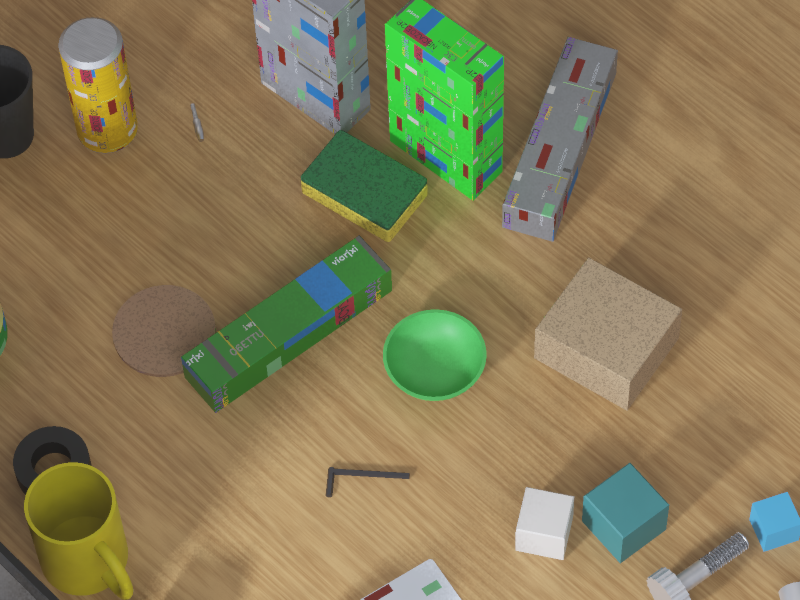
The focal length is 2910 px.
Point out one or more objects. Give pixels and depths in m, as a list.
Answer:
- plug (197, 124): 2.514 m
- block (625, 512): 2.273 m

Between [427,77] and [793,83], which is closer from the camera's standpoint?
[427,77]

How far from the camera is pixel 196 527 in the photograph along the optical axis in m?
2.327

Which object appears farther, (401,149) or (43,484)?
(401,149)

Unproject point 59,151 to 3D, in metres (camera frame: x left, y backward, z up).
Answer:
(0.294, -2.512, 0.128)

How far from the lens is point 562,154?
2.453m

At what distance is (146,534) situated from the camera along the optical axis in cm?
232.5

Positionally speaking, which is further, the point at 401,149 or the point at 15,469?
the point at 401,149

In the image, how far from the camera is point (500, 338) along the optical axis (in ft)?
7.902

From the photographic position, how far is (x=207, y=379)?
7.720 feet

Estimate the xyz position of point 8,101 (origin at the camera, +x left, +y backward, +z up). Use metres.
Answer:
(0.338, -2.516, 0.172)

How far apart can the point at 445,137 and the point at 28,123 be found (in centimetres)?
35.9

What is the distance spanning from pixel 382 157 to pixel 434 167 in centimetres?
4.7

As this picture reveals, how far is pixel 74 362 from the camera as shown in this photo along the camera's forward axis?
2406 mm

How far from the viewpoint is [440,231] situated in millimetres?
2462

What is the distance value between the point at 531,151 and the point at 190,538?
0.441 meters

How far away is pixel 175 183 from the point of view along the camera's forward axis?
249.2 centimetres

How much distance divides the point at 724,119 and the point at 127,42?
20.79 inches
